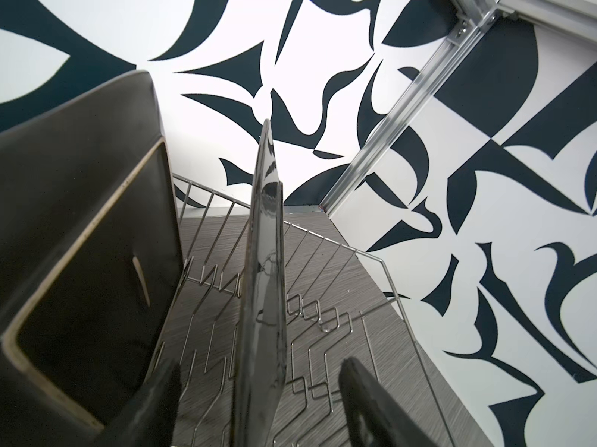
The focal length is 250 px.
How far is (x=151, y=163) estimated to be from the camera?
143 mm

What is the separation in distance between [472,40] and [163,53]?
501 mm

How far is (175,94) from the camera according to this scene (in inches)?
11.24

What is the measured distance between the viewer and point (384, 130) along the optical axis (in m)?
0.569

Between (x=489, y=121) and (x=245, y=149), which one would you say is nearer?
(x=245, y=149)

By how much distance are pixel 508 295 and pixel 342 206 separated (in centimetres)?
35.0

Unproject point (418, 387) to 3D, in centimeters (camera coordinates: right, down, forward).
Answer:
(18.6, 24.3, 42.4)

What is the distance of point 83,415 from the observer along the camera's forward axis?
0.091 metres

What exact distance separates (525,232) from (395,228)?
0.652ft

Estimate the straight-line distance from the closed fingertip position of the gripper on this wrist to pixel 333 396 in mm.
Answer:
287

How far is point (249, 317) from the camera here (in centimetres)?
7.6

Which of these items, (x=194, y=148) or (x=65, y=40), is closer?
(x=65, y=40)

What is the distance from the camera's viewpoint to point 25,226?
0.215 ft

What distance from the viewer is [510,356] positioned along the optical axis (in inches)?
18.60

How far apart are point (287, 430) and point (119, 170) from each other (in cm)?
28.9

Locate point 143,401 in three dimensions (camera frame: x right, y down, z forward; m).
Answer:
(-0.040, 0.043, 0.058)

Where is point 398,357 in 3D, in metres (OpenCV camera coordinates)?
(0.162, 0.208, 0.442)

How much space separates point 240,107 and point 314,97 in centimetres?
12.9

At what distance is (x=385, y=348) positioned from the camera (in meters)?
0.438

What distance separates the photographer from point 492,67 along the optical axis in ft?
1.540

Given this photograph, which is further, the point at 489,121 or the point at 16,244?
the point at 489,121

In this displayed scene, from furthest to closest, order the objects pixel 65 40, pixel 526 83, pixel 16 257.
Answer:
pixel 526 83 → pixel 65 40 → pixel 16 257

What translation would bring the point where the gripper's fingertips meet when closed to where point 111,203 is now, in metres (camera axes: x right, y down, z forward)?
(-0.072, -0.060, 0.013)

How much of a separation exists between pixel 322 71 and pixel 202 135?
0.202 m

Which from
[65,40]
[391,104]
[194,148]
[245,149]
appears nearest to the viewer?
[65,40]

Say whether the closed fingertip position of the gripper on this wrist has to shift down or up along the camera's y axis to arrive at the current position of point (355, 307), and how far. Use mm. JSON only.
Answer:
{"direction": "down", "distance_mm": 90}

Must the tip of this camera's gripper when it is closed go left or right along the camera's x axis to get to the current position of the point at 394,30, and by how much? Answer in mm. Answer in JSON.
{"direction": "right", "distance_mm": 157}
